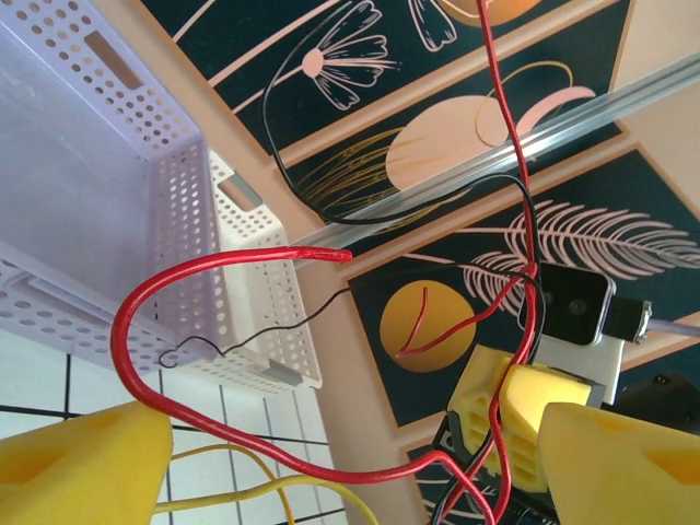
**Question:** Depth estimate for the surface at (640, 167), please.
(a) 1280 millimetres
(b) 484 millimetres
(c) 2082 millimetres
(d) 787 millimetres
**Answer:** d

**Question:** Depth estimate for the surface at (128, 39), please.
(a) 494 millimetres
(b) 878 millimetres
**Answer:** a

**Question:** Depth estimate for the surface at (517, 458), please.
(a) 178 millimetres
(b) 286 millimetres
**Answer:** a

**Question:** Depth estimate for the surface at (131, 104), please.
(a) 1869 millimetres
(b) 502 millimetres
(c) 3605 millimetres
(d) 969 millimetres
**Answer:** b

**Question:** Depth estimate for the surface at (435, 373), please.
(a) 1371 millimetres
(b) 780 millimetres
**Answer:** b

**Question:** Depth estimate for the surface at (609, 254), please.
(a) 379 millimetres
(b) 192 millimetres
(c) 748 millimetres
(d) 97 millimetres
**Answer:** c

